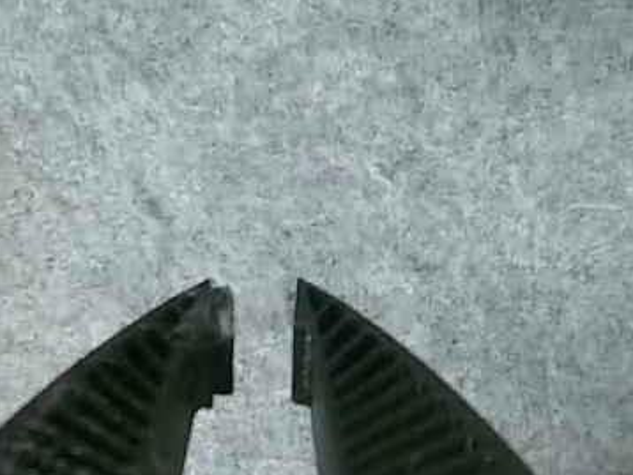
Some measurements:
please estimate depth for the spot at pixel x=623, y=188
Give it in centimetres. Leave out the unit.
20.4
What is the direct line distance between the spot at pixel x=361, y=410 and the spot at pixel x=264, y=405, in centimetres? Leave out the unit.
12.2
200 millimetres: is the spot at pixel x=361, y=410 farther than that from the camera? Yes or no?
no
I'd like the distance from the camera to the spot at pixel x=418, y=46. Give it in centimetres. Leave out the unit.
19.7
